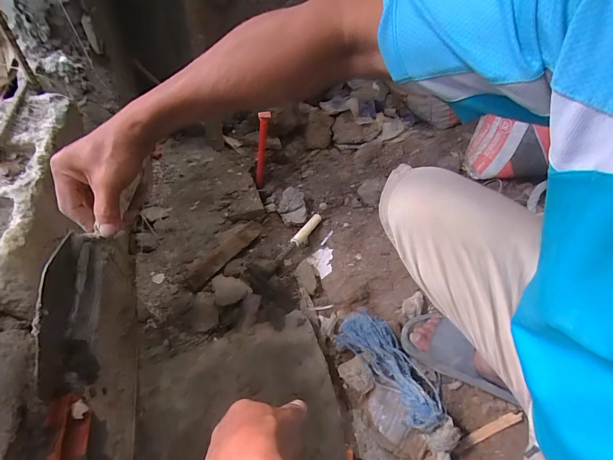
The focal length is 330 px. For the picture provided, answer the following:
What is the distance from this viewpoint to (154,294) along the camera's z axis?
0.762m

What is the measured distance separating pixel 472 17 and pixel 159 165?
93.9 centimetres

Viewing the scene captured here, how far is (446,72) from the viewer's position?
0.273 metres

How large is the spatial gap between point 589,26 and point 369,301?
0.667 metres

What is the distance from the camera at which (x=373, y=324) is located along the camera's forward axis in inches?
28.20

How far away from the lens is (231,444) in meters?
0.256

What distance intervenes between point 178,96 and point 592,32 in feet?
1.111

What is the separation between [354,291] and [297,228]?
0.813 feet

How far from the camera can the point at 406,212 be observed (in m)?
0.425

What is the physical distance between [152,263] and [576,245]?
2.609ft

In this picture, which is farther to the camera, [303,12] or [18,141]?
[18,141]

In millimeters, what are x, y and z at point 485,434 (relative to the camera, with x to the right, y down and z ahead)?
(331, 378, 618)

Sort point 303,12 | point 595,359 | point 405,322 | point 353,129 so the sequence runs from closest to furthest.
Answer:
1. point 595,359
2. point 303,12
3. point 405,322
4. point 353,129

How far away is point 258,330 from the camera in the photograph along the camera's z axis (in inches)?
28.06

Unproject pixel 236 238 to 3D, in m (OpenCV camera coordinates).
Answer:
(-0.178, 0.022, 0.845)

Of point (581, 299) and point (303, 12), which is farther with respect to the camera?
point (303, 12)

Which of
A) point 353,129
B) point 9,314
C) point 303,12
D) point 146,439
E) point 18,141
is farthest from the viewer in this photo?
point 353,129

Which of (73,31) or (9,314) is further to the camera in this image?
(73,31)

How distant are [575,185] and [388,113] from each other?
3.151 ft

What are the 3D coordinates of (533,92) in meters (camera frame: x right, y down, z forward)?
(0.164, -0.100, 0.243)

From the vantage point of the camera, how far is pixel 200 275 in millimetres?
785

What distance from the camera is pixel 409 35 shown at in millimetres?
273

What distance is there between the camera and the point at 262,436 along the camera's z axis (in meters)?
0.254
